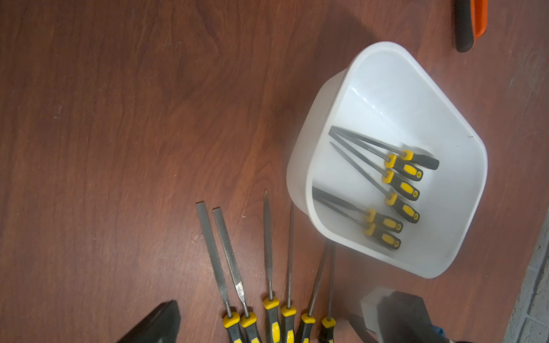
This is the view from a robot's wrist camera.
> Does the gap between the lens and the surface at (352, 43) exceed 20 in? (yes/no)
no
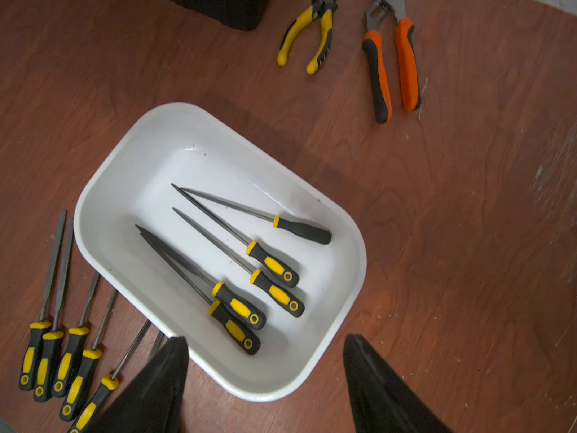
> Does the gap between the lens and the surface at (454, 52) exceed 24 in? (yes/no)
no
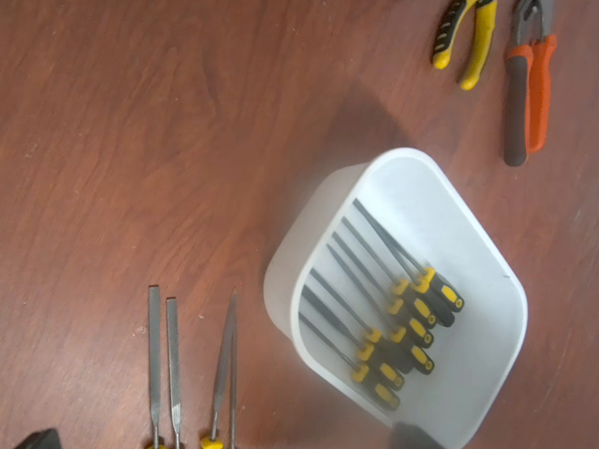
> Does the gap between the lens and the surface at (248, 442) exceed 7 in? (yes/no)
yes
